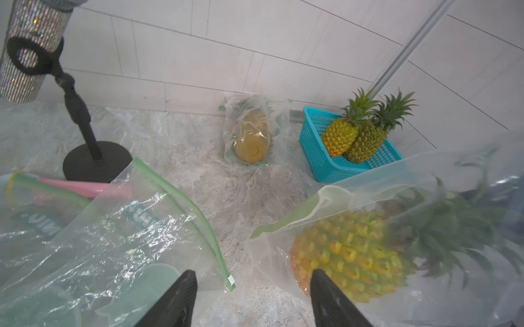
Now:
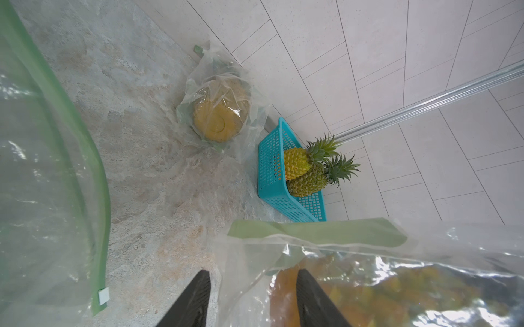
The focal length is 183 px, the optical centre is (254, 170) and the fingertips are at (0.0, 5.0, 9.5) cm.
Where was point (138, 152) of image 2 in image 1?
[216, 196]
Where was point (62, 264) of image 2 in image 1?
[206, 268]
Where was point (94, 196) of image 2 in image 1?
[205, 230]
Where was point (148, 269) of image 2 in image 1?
[250, 262]
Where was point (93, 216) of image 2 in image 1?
[209, 241]
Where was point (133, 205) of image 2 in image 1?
[226, 227]
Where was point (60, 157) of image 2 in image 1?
[184, 216]
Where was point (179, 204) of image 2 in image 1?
[253, 216]
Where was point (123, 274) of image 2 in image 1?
[237, 268]
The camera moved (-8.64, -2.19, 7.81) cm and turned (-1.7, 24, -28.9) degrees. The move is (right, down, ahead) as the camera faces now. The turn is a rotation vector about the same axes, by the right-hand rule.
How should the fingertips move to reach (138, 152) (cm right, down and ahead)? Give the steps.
Same point in image 1: (216, 196)
Lens distortion: small, but non-square pixels can throw off triangulation
Estimated depth: about 27.3 cm
Right of the camera = (x - centre x) * depth / focal length = (138 - 254) * 27.3 / 183 = -17.3 cm
Down from the camera = (y - centre y) * depth / focal length = (152 - 170) * 27.3 / 183 = -2.7 cm
Offset = (right, down, depth) - fingertips = (-17.3, -2.7, 27.3) - (0.0, 5.0, 9.5) = (-17.3, -7.7, 17.8) cm
Between the fingers? no
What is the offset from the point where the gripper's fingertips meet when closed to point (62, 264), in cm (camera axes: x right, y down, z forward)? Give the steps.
Same point in image 1: (206, 268)
Lens distortion: small, but non-square pixels can throw off triangulation
Estimated depth: about 18.1 cm
Right of the camera: about -19.0 cm
Down from the camera: about 8.6 cm
Offset = (right, down, depth) - fingertips = (-19.0, 8.6, 18.1) - (0.0, 5.0, 9.5) = (-19.0, 3.6, 8.6) cm
Between the fingers? no
